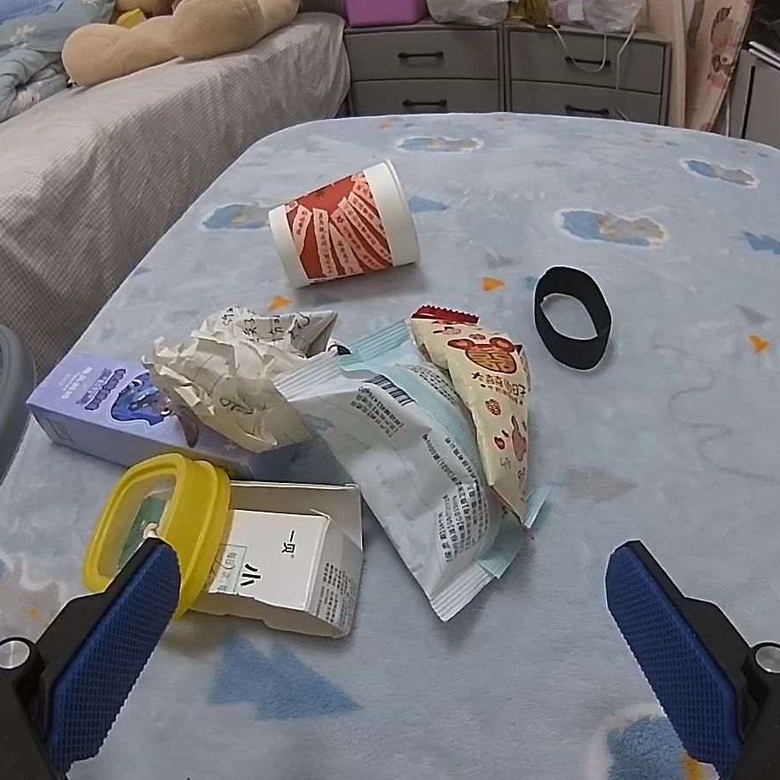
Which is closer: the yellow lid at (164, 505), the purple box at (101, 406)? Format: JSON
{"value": "yellow lid"}
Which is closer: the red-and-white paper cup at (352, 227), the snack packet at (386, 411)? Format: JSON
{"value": "snack packet"}
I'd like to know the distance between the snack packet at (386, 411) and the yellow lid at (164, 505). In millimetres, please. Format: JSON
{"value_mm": 93}
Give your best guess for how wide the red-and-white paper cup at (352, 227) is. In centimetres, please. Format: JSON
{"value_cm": 8.1}
